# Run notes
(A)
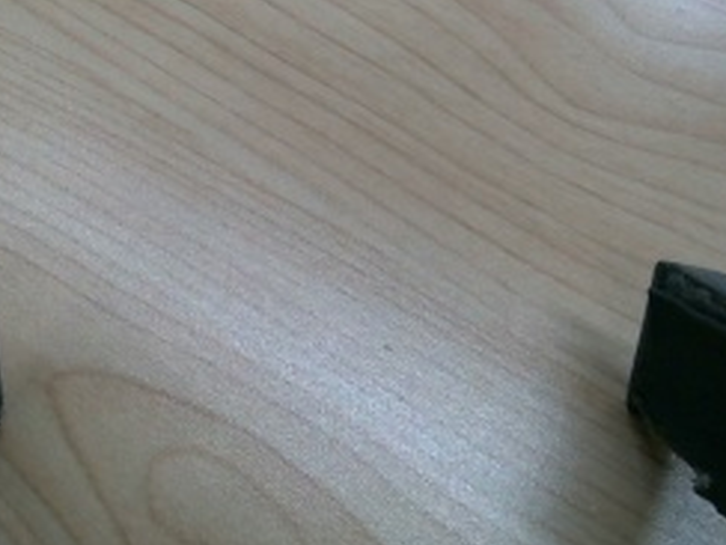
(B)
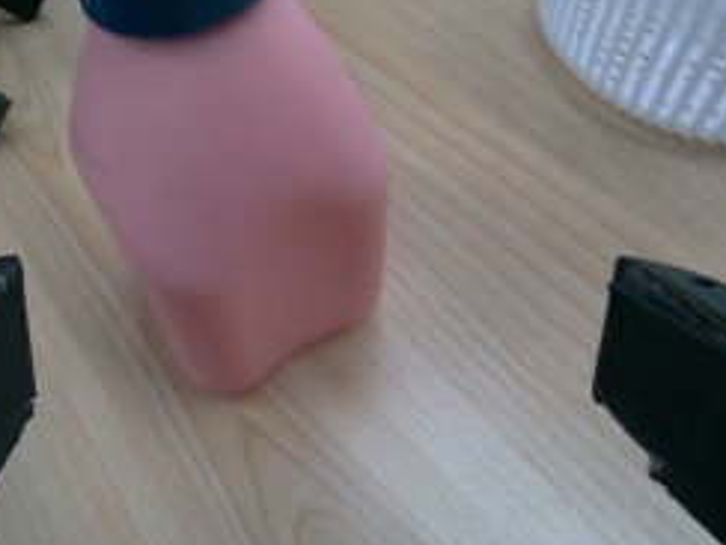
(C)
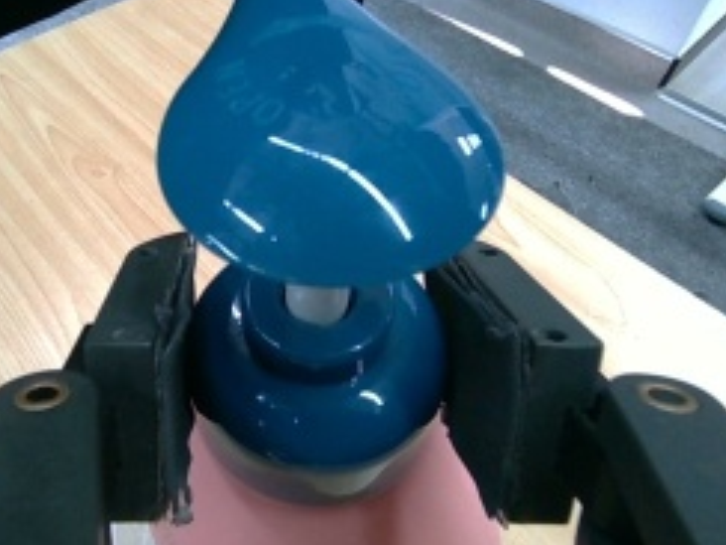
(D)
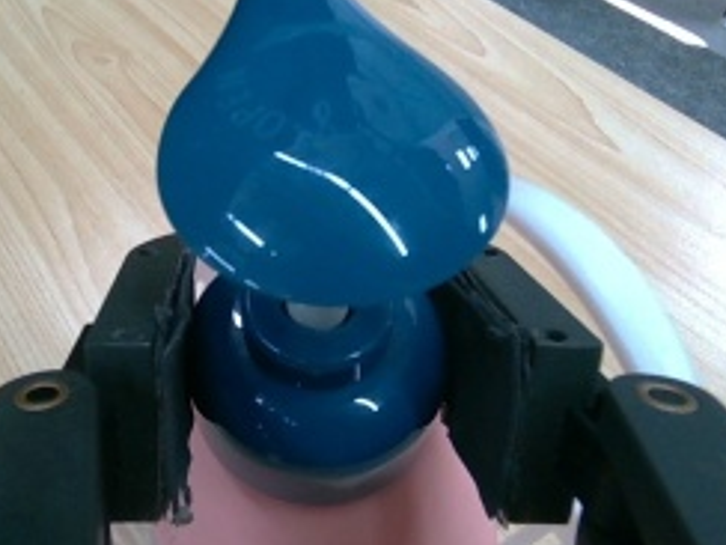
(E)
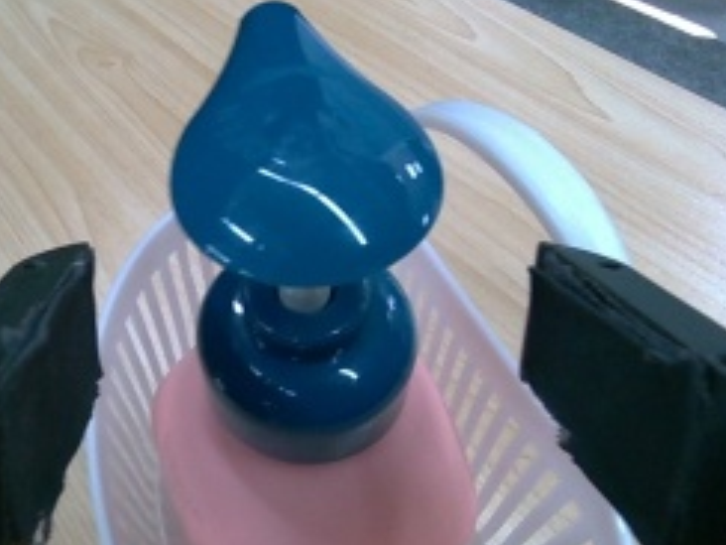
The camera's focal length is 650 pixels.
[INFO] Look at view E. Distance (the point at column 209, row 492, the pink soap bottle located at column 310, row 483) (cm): 2.3
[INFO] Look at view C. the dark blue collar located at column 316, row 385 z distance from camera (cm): 7.6
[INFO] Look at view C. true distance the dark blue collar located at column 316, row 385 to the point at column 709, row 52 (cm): 190.3
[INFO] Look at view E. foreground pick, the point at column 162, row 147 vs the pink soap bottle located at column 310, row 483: pink soap bottle located at column 310, row 483
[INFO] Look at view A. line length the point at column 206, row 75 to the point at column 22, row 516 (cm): 8.1
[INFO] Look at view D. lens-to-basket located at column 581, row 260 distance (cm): 11.2
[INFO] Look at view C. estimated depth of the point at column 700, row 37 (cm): 159.0
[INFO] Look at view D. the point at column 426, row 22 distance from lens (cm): 37.2
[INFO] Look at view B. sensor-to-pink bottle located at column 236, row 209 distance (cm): 12.9
